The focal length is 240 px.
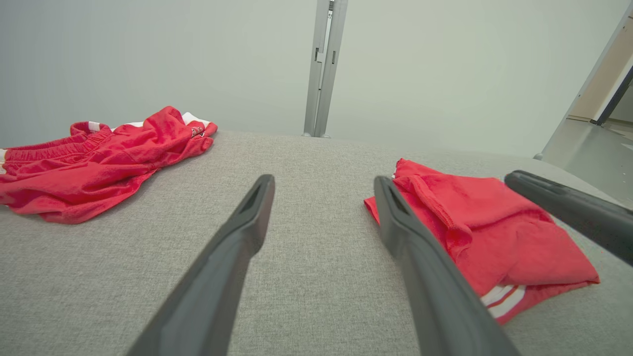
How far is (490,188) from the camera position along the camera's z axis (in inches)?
11.89

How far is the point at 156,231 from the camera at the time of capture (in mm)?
236

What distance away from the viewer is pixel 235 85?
2.328 ft

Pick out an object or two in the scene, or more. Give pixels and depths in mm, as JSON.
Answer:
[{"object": "folded garment", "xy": [499, 222], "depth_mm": 254}]

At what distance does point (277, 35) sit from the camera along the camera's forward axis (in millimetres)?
655

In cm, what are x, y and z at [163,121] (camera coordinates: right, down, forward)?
(-23.4, -7.3, 36.6)

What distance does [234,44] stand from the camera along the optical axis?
2.145 feet

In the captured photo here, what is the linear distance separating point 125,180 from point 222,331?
0.298 m

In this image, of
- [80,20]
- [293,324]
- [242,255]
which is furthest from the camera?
[80,20]

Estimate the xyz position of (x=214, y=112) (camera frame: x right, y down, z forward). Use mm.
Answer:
(-314, -176, 745)

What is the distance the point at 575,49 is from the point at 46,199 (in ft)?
4.384

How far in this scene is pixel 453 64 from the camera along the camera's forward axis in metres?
0.747

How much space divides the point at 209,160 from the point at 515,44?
0.955 m

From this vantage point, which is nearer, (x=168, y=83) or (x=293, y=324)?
(x=293, y=324)

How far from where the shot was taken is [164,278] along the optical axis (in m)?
0.199

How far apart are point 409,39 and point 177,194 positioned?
2.391ft

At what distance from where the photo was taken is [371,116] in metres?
0.814

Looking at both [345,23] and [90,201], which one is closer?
[90,201]
